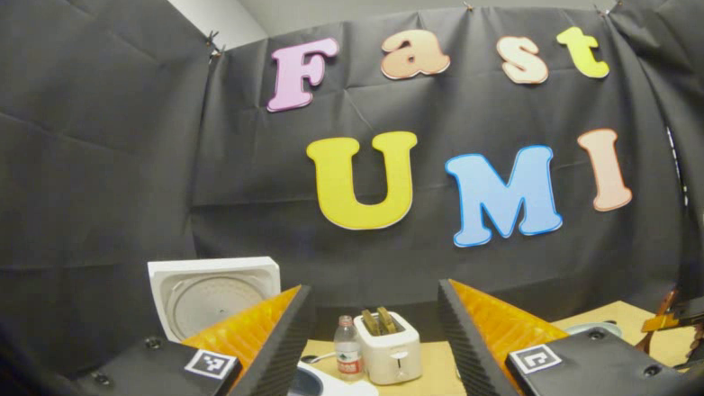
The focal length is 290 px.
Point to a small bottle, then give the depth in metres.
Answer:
(348, 359), 0.635 metres

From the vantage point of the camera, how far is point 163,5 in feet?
2.52

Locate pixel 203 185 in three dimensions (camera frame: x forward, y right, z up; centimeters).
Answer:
(108.2, -61.4, 3.8)

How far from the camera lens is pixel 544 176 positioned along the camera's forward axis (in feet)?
2.47

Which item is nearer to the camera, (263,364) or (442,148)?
(263,364)

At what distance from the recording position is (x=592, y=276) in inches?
24.51

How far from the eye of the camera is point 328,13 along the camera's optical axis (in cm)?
238.8

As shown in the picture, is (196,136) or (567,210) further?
(196,136)

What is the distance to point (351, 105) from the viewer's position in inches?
38.23

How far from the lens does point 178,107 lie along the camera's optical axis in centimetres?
101.2

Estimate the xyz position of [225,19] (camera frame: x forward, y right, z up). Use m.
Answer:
(2.054, -1.277, 1.866)

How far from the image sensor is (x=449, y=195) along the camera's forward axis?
33.13 inches

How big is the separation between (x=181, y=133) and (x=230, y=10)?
83.77 inches

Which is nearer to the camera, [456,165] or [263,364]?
[263,364]

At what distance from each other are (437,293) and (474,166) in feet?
1.53

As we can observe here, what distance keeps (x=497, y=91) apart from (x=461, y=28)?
0.37m

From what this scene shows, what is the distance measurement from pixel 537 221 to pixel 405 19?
103.8 centimetres

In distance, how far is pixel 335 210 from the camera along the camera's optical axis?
3.039 feet
